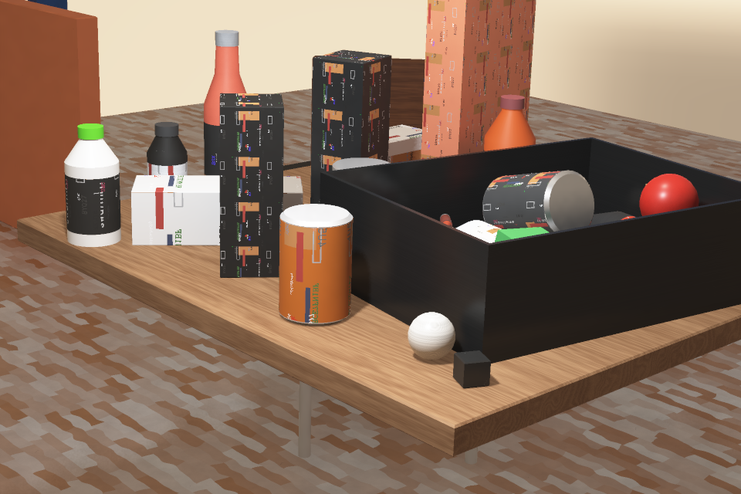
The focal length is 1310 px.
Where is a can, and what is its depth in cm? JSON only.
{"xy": [315, 264], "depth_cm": 130.2}
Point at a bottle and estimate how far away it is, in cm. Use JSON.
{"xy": [93, 191], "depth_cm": 153.1}
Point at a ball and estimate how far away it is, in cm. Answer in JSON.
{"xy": [431, 336], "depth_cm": 122.6}
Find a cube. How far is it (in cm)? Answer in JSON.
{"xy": [472, 369], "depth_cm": 118.4}
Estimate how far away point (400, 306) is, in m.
1.344
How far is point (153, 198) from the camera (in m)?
1.546
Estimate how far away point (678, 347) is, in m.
1.325
